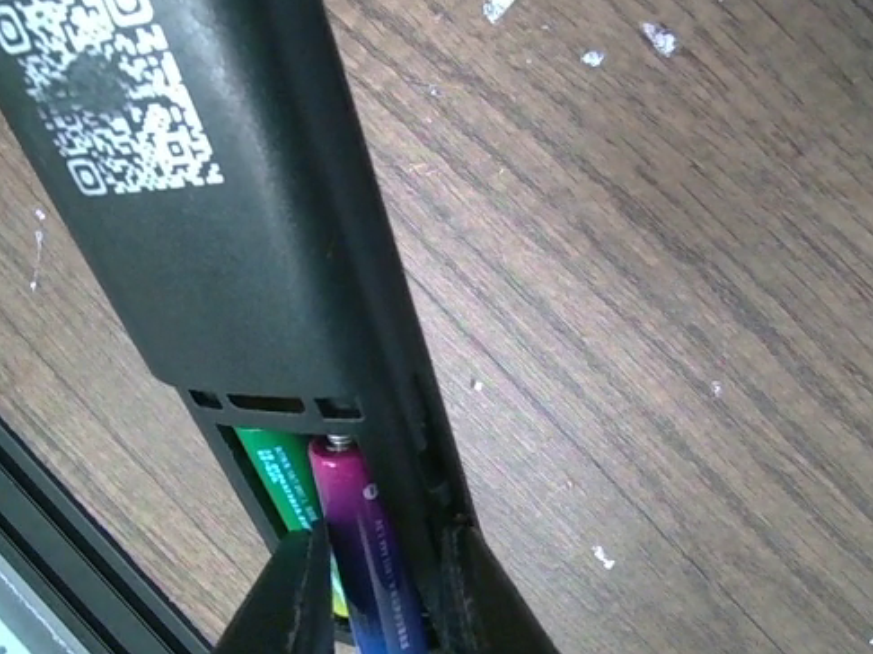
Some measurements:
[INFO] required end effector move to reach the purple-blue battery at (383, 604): 0.4 cm left, then 0.2 cm down, then 0.4 cm back
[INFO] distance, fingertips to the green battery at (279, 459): 2.4 cm
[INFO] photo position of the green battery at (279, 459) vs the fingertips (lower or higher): higher
